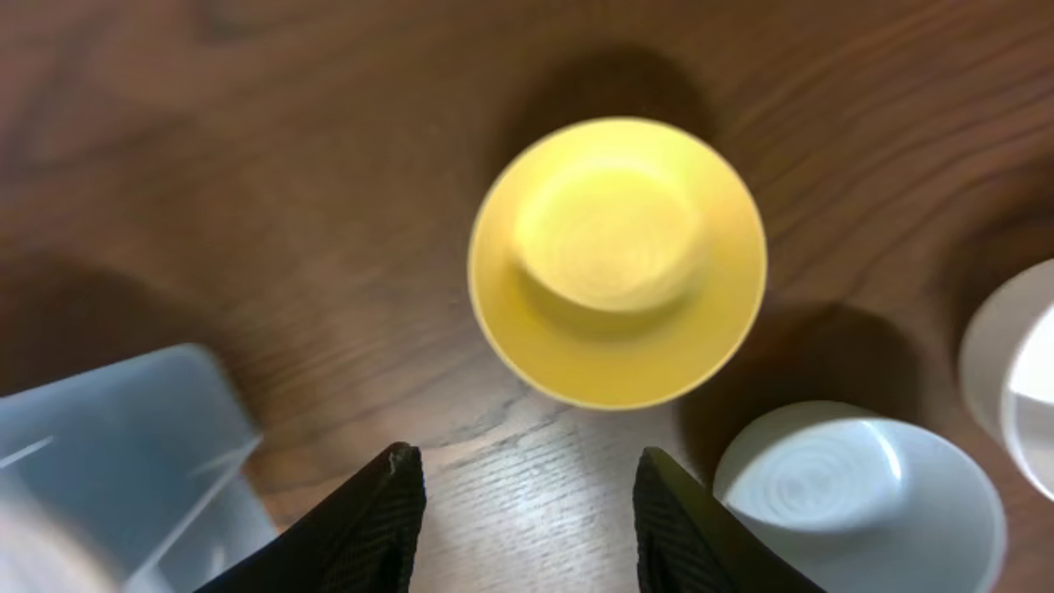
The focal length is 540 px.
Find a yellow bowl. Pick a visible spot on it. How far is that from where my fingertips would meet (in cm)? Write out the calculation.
Where the fingertips would meet: pixel (521, 490), depth ≈ 9.5 cm
Yellow bowl: pixel (616, 249), depth ≈ 25.7 cm
Ahead = object depth - fingertip depth = 25.7 - 9.5 = 16.2 cm
Right of the fingertips ≈ 4.6 cm
Down from the fingertips ≈ -5.6 cm
Straight-line distance = √(ahead² + right² + down²) = √(16.2² + 4.6² + (-5.6)²) = 17.7 cm
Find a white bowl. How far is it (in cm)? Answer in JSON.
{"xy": [865, 499], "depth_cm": 27.5}
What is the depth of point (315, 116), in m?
0.260
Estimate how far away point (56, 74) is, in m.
0.267
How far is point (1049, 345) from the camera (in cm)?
25.1
